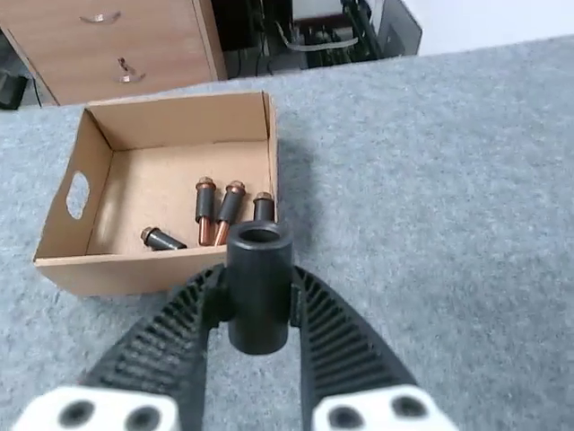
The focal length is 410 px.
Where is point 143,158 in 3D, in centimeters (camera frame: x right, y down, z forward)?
(-15.4, -5.8, 45.8)

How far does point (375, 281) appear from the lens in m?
0.35

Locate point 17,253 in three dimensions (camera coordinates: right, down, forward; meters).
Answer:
(-0.262, 0.043, 0.407)

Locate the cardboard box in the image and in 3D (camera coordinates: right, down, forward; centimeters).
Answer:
[180,108], at (-10.4, -10.6, 42.4)

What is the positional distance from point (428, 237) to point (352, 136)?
13.8cm

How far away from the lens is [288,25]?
1423 millimetres

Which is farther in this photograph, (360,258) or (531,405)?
(360,258)

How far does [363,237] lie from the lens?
1.214 feet

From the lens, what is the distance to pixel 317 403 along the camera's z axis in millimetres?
82

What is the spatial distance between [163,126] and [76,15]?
0.73 metres

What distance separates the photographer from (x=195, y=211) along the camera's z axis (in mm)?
394

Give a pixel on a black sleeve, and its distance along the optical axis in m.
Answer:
(258, 256), 0.119 m

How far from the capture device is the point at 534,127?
0.41m

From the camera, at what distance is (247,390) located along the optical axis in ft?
1.03

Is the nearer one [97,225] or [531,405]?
[531,405]

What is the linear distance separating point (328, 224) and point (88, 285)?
21.9 centimetres

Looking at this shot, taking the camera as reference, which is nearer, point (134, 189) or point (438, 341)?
point (438, 341)

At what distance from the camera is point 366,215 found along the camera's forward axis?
0.38 metres

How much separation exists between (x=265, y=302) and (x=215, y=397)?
0.738 feet
